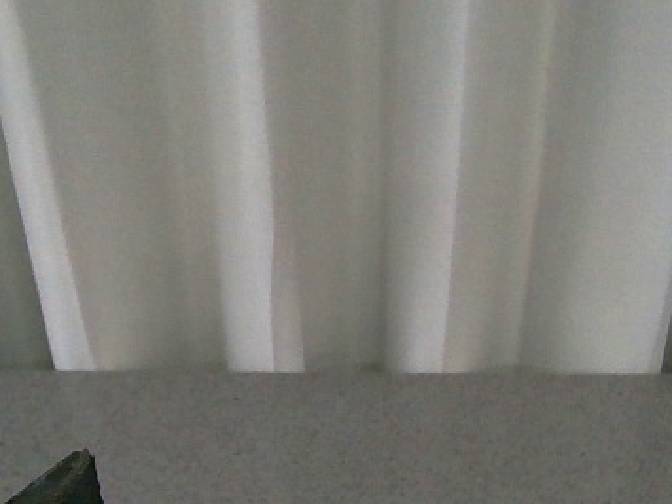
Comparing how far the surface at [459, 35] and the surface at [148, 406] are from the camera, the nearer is the surface at [459, 35].
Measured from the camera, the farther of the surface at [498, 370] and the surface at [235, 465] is the surface at [498, 370].
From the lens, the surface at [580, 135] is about 576 mm away.
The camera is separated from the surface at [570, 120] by 576 mm.
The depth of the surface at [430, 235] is 588 mm.
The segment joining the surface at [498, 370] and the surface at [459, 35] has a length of 310 mm.
